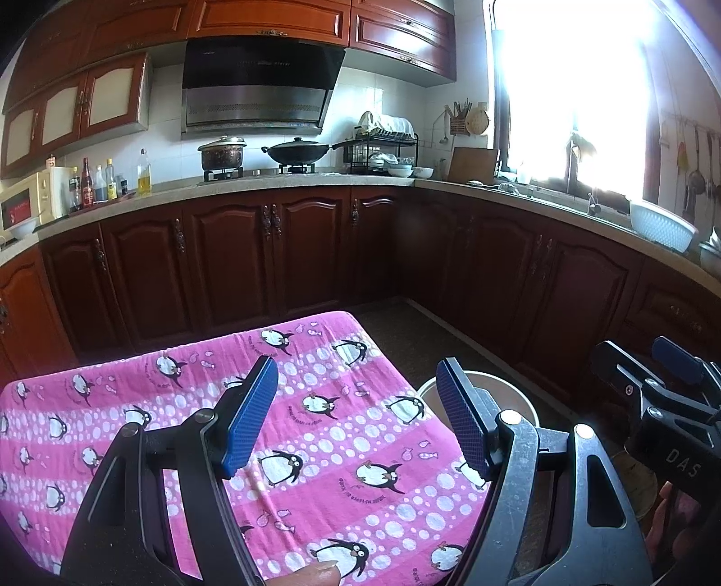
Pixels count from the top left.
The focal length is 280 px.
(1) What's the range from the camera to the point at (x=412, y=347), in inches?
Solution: Around 55.4 inches
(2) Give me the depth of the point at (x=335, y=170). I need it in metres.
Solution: Around 1.772 metres
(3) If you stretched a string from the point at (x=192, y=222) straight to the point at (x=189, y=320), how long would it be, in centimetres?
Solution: Around 47.4 centimetres
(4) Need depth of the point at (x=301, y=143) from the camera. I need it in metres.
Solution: Around 1.279 metres
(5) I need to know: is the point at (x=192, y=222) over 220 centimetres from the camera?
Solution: No
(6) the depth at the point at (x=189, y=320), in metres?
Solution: Around 1.167 metres
